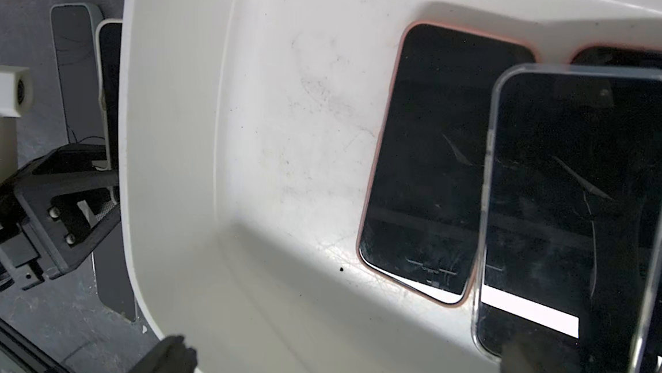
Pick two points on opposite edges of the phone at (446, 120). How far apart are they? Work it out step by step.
Real span ~ 14.4 cm
Opposite edges: (400, 281), (472, 33)
Span in pixels = sqrt((472 - 400)**2 + (281 - 33)**2) = 258 px
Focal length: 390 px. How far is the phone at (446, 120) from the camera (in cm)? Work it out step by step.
Depth = focal length * real span / span in pixels = 390 * 14.4 / 258 = 21.8 cm
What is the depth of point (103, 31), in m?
0.355
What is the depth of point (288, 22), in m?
0.262
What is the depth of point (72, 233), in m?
0.276
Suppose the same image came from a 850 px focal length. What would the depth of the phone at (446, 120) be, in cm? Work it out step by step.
Depth = focal length * real span / span in pixels = 850 * 14.4 / 258 = 47.4 cm
